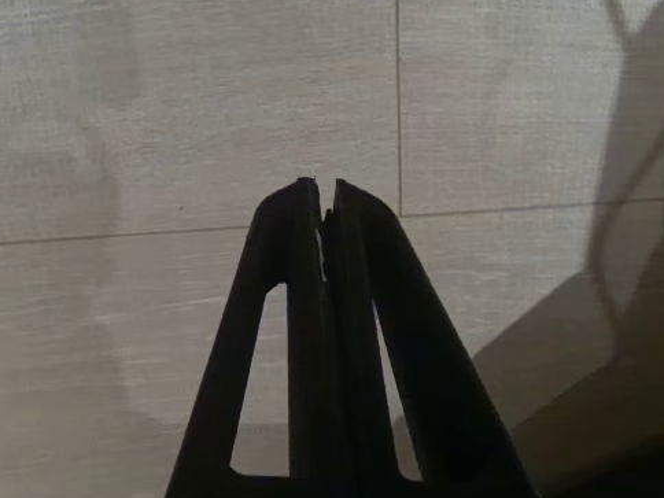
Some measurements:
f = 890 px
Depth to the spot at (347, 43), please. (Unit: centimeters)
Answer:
42.5 centimeters
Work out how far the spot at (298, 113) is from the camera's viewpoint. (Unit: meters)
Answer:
0.436 meters
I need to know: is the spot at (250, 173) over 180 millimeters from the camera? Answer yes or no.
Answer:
yes
